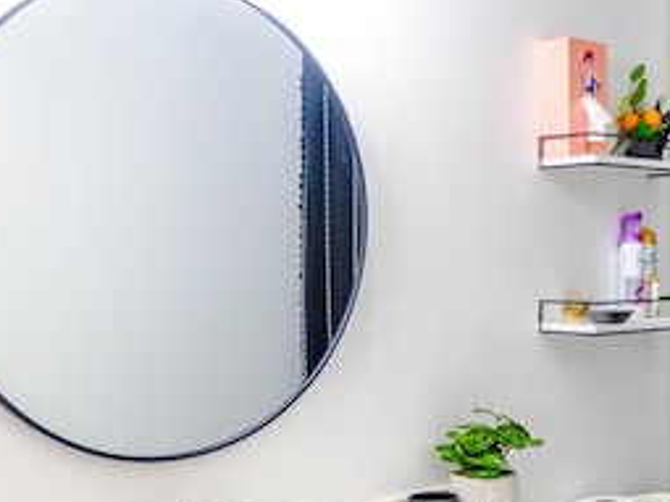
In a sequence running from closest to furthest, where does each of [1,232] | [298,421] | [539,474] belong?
[1,232] < [298,421] < [539,474]

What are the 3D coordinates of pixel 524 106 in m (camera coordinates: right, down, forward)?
(0.39, -0.30, 2.26)

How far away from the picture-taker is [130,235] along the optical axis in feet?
5.67

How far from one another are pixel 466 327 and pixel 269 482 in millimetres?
521

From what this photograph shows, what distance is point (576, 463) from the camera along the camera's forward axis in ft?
7.72

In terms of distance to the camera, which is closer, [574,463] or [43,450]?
[43,450]

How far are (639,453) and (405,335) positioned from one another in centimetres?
78

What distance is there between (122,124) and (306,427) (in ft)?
1.93

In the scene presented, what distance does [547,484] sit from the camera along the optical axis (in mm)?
2297

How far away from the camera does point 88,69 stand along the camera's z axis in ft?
5.57

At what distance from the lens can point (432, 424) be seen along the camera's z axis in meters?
2.08

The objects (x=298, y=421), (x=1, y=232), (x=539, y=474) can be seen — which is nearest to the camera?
(x=1, y=232)

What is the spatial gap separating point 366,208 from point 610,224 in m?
0.72

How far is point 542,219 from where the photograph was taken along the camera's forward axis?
2296mm

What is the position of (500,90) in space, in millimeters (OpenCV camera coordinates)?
(336, -325, 2217)

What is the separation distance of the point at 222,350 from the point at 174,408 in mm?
123

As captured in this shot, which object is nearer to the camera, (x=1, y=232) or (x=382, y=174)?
(x=1, y=232)

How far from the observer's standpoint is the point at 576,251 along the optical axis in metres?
2.36

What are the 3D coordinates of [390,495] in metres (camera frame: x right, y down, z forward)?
(0.10, 0.45, 2.01)

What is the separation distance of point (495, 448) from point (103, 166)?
34.0 inches

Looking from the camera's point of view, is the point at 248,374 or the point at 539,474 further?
the point at 539,474

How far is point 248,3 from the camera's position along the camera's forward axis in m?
1.85

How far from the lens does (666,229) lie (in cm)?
255
